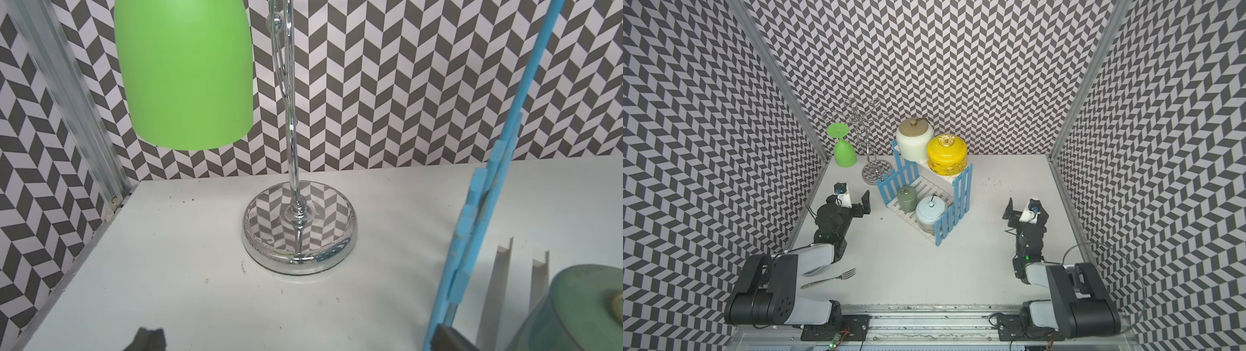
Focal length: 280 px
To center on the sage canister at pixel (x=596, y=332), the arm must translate right.
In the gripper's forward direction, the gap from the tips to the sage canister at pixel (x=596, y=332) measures 3.7 centimetres.
